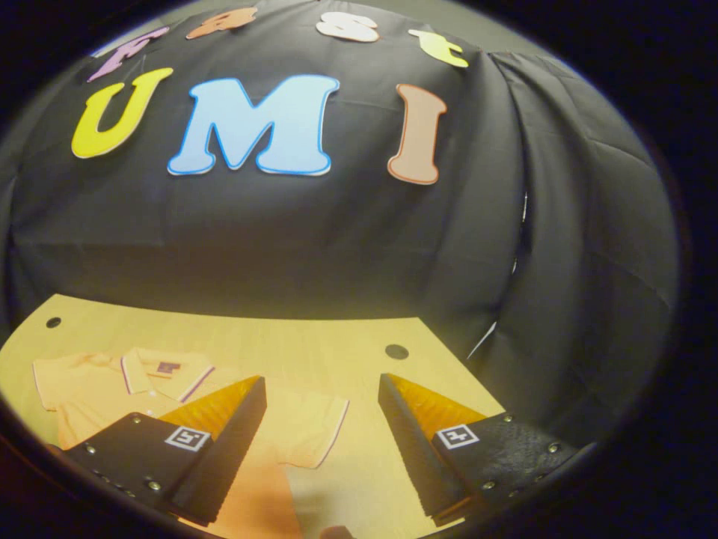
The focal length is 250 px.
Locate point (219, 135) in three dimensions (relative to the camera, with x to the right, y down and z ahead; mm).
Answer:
(-269, -317, 356)

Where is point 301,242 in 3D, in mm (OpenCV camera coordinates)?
(-119, -65, 483)

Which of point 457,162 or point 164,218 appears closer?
point 164,218

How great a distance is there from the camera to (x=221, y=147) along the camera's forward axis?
366 mm

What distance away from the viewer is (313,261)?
19.89 inches

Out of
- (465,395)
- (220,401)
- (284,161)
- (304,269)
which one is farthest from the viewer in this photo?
(304,269)

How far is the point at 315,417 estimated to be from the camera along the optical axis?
277mm

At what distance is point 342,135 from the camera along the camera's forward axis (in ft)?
1.427

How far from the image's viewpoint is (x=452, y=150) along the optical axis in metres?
0.519

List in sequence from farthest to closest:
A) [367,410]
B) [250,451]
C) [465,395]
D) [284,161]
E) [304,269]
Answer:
[304,269] > [284,161] > [465,395] > [367,410] > [250,451]

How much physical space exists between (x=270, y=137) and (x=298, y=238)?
25.3 centimetres

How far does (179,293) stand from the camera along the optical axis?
420 millimetres

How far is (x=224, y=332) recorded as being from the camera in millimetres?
410

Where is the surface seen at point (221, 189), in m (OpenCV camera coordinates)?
(-0.265, -0.185, 0.392)

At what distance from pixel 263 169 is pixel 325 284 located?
0.310 meters

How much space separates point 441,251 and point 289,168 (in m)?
0.430

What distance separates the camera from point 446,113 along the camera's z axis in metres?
0.479

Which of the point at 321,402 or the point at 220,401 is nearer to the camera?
the point at 220,401

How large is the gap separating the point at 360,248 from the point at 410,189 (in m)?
0.198

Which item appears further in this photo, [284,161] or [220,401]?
[284,161]

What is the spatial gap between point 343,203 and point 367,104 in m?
0.281

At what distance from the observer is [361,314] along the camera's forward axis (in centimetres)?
59.4

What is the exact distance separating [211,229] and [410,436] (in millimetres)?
491
